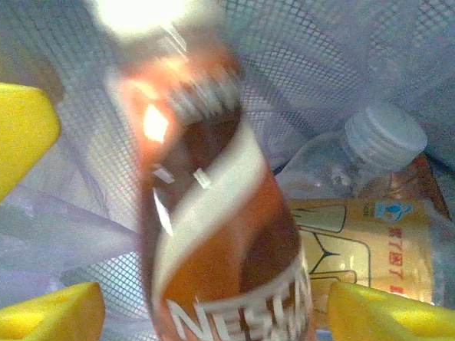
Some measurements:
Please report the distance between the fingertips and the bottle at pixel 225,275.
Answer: 0.7 inches
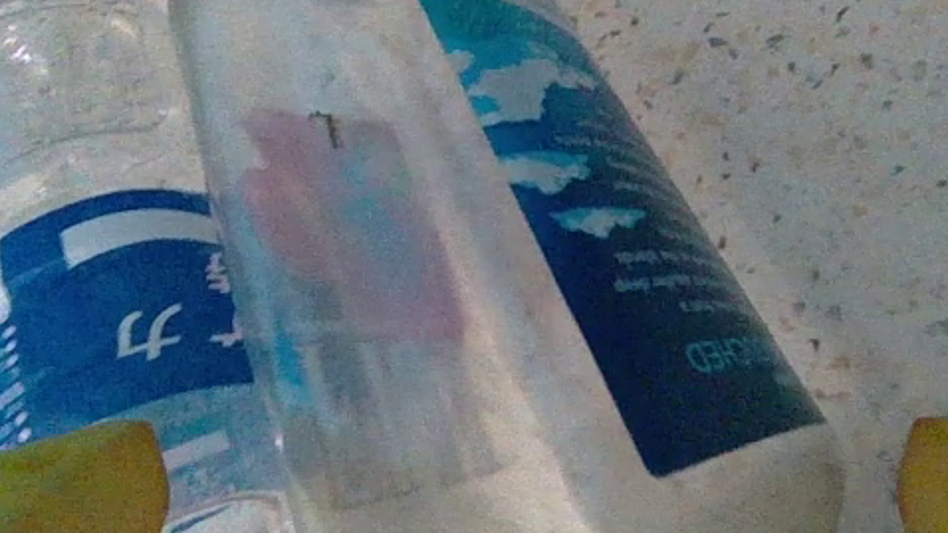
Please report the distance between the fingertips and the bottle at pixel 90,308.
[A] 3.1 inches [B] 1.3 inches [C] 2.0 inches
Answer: [A] 3.1 inches
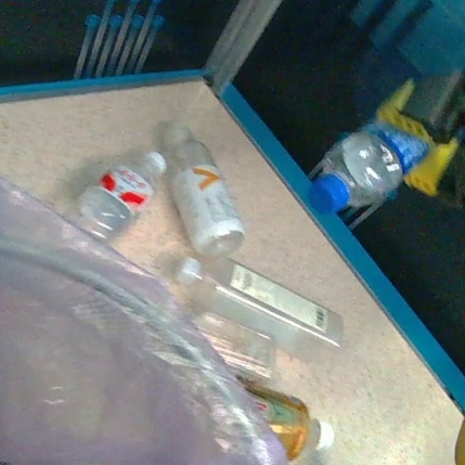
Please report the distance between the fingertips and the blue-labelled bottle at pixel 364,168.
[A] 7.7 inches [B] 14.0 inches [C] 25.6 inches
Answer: [B] 14.0 inches
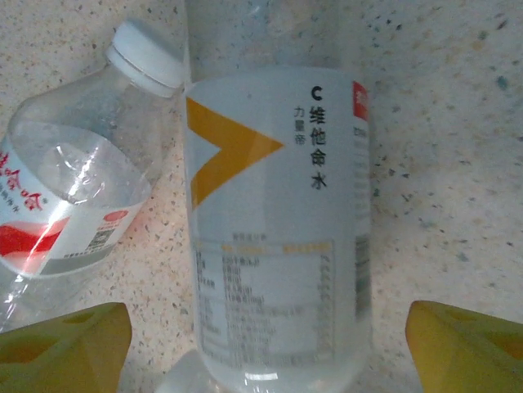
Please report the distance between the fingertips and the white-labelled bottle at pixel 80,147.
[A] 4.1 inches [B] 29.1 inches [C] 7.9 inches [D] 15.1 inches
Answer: [A] 4.1 inches
